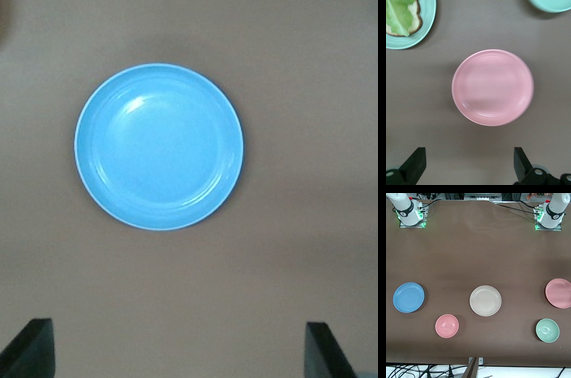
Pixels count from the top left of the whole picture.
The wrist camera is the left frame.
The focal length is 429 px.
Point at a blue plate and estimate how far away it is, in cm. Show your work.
Pixel: (159, 146)
Edges: (74, 147), (243, 147)
Size in pixels = 243 - 74 = 169 px
Physical size ≈ 20.4 cm
Distance from the camera = focal length · physical size / size in pixels = 429 · 20.4 / 169 = 51.8 cm
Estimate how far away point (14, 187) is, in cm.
53.7
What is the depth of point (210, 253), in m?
0.56
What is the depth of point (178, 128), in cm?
52.4
